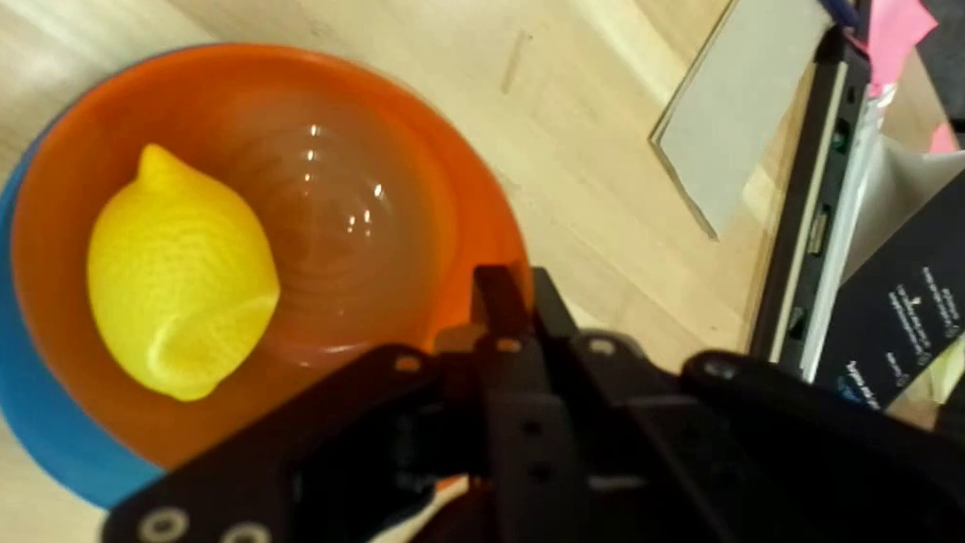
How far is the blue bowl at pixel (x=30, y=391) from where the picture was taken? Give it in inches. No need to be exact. I'd say 6in.
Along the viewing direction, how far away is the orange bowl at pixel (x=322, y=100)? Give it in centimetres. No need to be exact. Maybe 17cm.
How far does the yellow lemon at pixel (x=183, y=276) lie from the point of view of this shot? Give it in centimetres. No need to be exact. Roughly 16cm.
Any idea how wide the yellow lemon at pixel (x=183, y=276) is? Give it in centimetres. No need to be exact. Just about 5cm.
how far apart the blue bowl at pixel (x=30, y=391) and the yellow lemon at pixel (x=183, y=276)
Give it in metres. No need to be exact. I get 0.05m.
